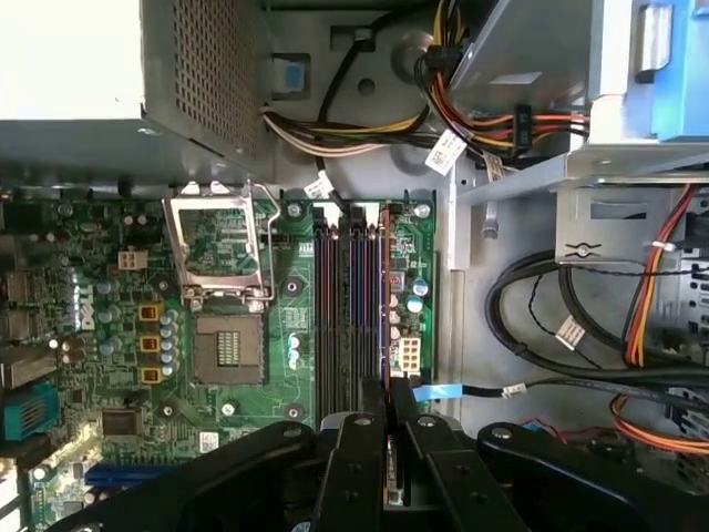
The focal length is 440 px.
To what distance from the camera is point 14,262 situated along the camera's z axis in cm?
23.2

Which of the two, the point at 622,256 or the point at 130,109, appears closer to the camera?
the point at 130,109

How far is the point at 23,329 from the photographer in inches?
9.87

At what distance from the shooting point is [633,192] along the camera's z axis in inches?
7.92

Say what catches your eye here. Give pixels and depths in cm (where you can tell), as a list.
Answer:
- ram (384, 300)
- open CPU socket (227, 349): 25.4 cm

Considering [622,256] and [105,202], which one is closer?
[622,256]

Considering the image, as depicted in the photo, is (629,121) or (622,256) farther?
(622,256)

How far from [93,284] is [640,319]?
290mm

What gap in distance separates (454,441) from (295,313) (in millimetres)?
158

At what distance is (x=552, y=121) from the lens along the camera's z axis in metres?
0.22

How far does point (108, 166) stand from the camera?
0.18 m

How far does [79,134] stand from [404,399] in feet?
0.41

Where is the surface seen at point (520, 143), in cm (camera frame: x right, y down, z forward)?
(8.1, -6.3, 21.5)

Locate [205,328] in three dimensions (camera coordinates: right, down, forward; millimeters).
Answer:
(-86, 33, 252)

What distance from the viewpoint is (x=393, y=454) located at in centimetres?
13.1

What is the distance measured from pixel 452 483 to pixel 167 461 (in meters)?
0.23

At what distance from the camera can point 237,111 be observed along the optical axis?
0.18 metres

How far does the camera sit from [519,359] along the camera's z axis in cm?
26.5
